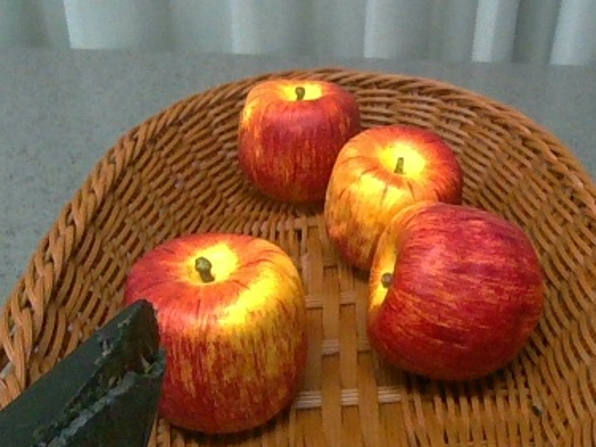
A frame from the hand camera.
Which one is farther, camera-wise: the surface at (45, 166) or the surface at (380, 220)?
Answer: surface at (45, 166)
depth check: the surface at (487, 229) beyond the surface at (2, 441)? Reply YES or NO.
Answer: YES
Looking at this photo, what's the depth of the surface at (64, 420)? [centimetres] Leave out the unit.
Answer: 7.5
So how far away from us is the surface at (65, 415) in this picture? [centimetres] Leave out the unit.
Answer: 7.5
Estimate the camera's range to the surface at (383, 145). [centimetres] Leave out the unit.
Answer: 31.0
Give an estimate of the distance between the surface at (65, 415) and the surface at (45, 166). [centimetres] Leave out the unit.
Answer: 41.1
